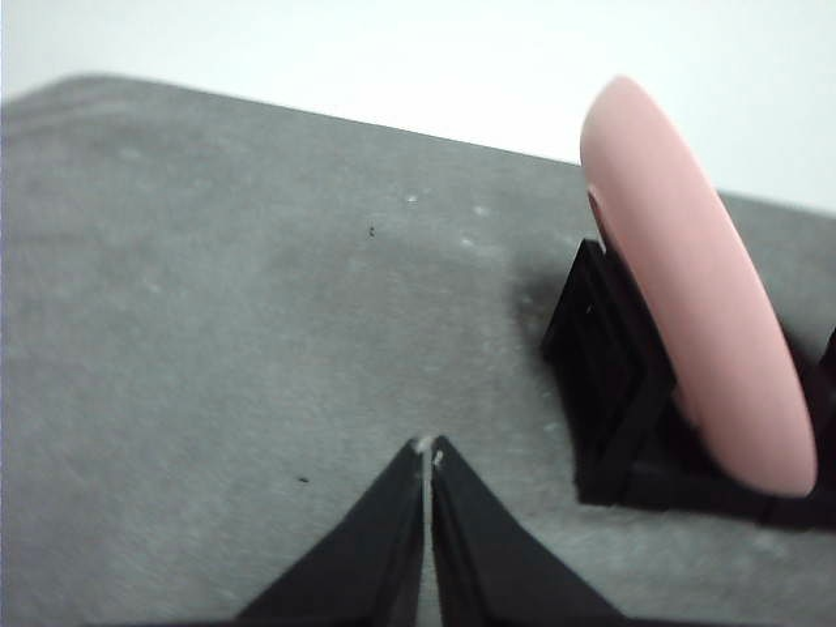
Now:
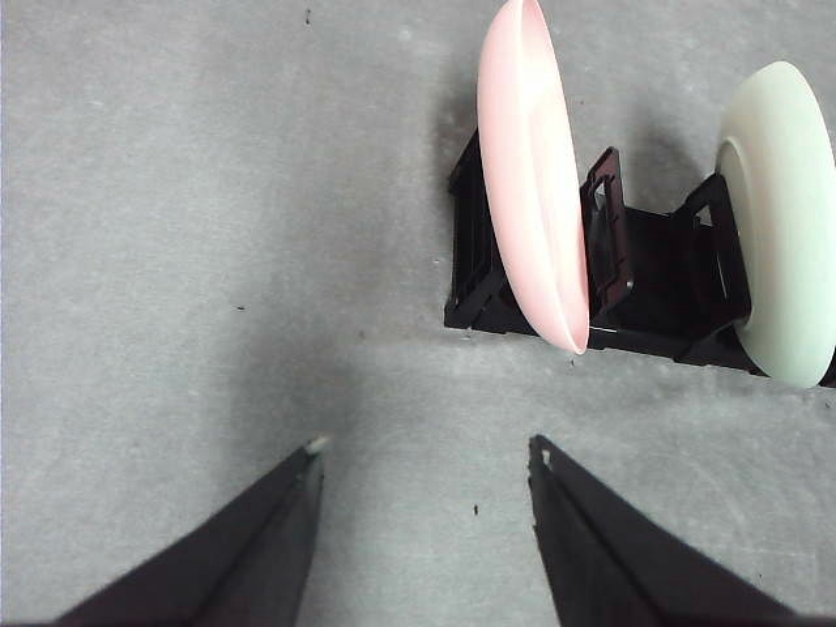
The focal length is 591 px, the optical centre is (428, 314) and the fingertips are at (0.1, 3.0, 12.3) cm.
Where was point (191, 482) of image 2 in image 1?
out of view
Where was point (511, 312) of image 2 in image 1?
[672, 471]
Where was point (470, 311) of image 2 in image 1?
[616, 469]
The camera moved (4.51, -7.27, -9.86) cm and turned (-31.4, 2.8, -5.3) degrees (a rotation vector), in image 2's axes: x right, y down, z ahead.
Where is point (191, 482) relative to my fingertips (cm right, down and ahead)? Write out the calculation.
In image 1: out of view, so can't triangulate
Depth by eye ≈ 30.5 cm
Right of the camera = (x − centre x) × depth ÷ focal length = (191 − 428) × 30.5 ÷ 591 = -12.2 cm
Down from the camera = (y − centre y) × depth ÷ focal length = (482 − 314) × 30.5 ÷ 591 = 8.7 cm
Offset = (right, down, depth) − fingertips = (-12.2, 8.7, 30.5) − (0.1, 3.0, 12.3) = (-12.3, 5.7, 18.2) cm
Between the fingers? no
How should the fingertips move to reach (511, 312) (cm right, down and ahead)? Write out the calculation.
In image 1: (672, 471)
Lens distortion: small
Without the rotation = (672, 471) rotated by (31.4, -2.8, 5.3) degrees = (638, 160)
Shift in y = 160 − 312 = -152 px
Pixels from centre = 160 − 314 = -154 px
Depth = (focal length × move down − pixels from centre × move ahead) ÷ shift = (591 × (-7.27) − (-154) × (-9.86)) ÷ (-152) = (-4296.57 − 1518.44) ÷ (-152) = -5815.01 ÷ (-152) = 38.3 cm
Right of the camera = (x − centre x) × depth ÷ focal length = (511 − 428) × 38.3 ÷ 591 = 5.4 cm
Down from the camera = (y − centre y) × depth ÷ focal length = (312 − 314) × 38.3 ÷ 591 = -0.1 cm
Offset = (right, down, depth) − fingertips = (5.4, -0.1, 38.3) − (0.1, 3.0, 12.3) = (5.3, -3.1, 26.0) cm
Between the fingers? no
